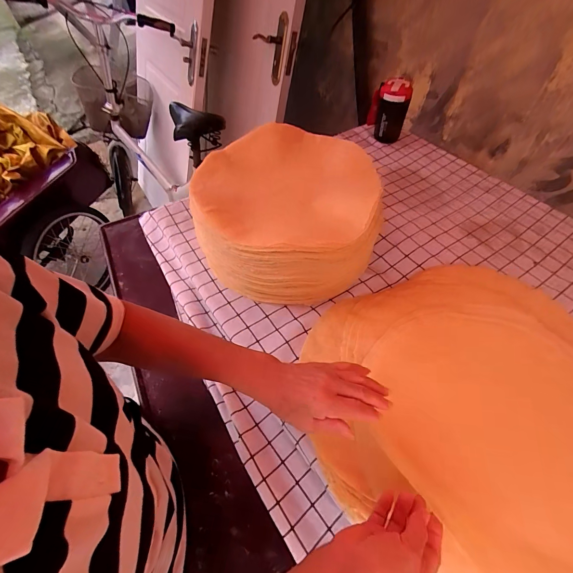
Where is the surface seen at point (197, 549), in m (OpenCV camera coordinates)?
(-0.119, 0.353, 0.411)

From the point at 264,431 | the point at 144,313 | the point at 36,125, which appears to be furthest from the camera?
the point at 36,125

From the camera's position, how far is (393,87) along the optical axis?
0.804 m

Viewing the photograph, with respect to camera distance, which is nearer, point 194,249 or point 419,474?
point 419,474

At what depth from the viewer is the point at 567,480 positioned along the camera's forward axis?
1.310 ft

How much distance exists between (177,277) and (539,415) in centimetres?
68.0

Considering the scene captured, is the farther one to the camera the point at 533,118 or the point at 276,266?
the point at 533,118

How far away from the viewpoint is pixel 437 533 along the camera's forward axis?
32.7cm

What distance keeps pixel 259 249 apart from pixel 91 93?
142.0cm

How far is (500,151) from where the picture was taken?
863 millimetres

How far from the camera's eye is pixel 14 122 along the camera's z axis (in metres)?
1.243

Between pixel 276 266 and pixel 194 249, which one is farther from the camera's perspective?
pixel 194 249

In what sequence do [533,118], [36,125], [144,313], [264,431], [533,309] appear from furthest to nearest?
[36,125] > [533,118] > [533,309] > [264,431] > [144,313]

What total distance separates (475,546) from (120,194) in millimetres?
1783

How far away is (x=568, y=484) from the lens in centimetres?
39.6

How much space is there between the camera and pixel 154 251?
2.364 ft

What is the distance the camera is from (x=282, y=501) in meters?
0.432

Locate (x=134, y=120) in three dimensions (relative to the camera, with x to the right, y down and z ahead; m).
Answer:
(-0.749, -0.820, 1.507)

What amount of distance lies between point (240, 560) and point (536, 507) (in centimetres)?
38.2

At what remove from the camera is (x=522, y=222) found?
2.288ft

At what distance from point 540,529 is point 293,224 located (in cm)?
50.6

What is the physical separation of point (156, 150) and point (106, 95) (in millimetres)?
365

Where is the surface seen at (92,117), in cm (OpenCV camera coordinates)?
(-89.5, -78.0, 140.8)
